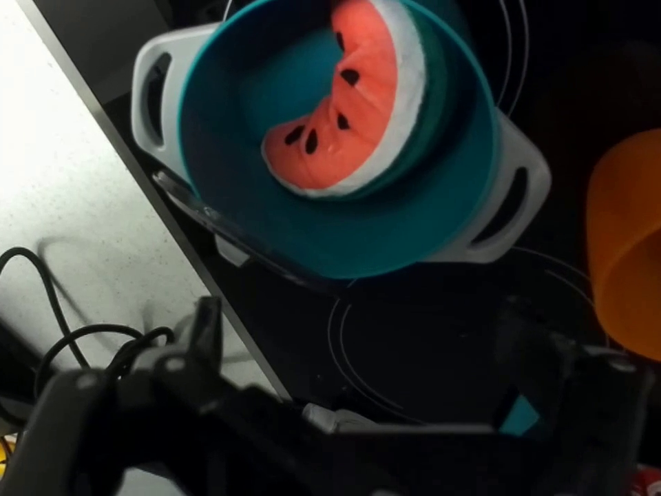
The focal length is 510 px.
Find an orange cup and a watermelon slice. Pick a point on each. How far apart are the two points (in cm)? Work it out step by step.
Orange cup: pixel (643, 181), depth ≈ 19.3 cm
Watermelon slice: pixel (330, 150), depth ≈ 20.9 cm
Difference in the image plane ≈ 11.8 cm
Depth difference = 20.9 - 19.3 = 1.6 cm
Total distance = √(difference in the image plane² + depth difference²) = √(11.8² + 1.6²) = 11.9 cm
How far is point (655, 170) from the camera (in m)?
0.192
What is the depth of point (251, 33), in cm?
20.1
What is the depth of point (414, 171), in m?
0.219
